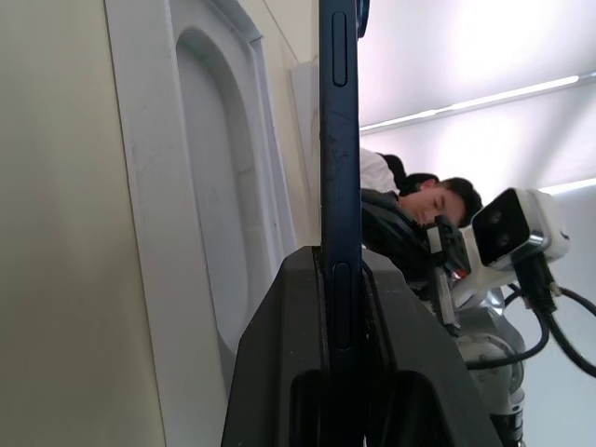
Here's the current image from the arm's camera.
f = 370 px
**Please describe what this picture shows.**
A black gripper holds a thin, dark blue device edge-on beside a white tray-like object with a rounded recess, while a person and a robot arm fitted with a camera and cables appear in the background.

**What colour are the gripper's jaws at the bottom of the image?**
The gripper's jaws are black.

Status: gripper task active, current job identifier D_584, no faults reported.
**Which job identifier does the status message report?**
D_584

**Relative to pixel (x=62, y=159), how far back does pixel (x=270, y=189) sit (cm)? Format: JSON**
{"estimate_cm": 11.7}

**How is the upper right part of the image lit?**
The upper right part is very bright, with a pale ceiling and glowing strips of light.

